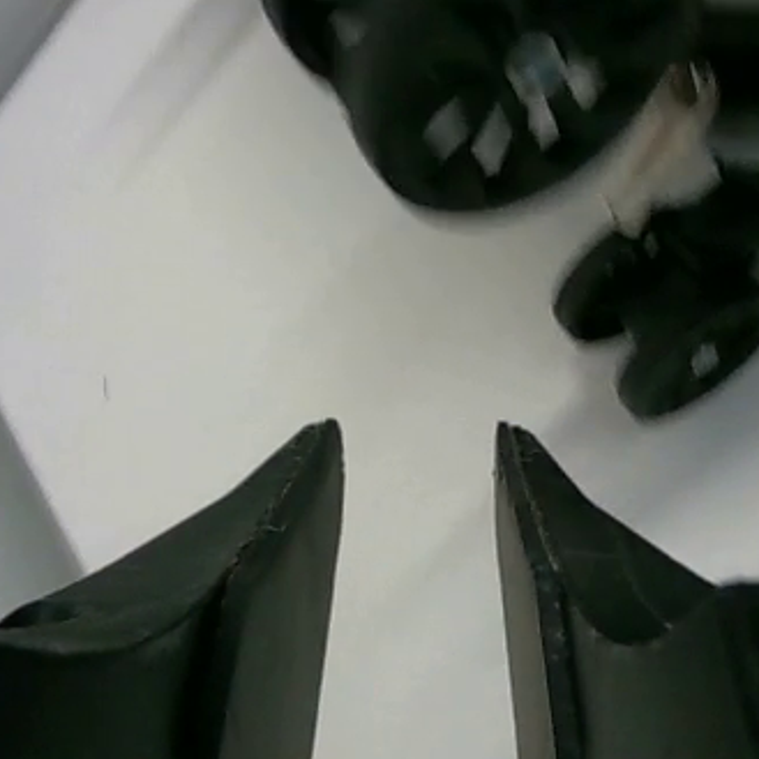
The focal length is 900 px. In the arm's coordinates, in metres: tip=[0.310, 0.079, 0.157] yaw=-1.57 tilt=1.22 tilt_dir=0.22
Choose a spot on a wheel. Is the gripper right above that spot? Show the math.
Wheel: pixel (695, 340)
Going straight down, the gripper lands at: (691, 516)
Offset right in the image ~ 0.015 m
Offset up in the image ~ 0.045 m
Image right, in the arm's axes = (cos(yaw), sin(yaw)) = (cos(-1.57), sin(-1.57)) = (0.001, -1.000)
Image up, in the arm's axes = (-sin(yaw), cos(yaw)) = (1.000, 0.001)
Move = offset right * image right + offset up * image up = 0.015 * (0.001, -1.000) + 0.045 * (1.000, 0.001) = (0.045, -0.015) m
Goal = tip + move = (0.310, 0.079) + (0.045, -0.015) = (0.355, 0.064) m
Length of the move = sqrt(0.045**2 + (-0.015)**2) = 0.047 m
Lined up (within 0.02 m)? 0.047 >= 0.02, so no
